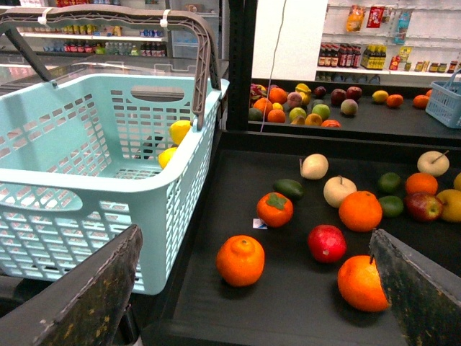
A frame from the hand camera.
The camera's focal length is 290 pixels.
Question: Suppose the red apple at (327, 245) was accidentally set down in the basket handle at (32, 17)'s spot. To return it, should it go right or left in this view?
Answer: right

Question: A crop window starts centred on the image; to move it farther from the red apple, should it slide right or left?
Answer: left

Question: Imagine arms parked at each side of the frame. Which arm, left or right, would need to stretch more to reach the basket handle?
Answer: right

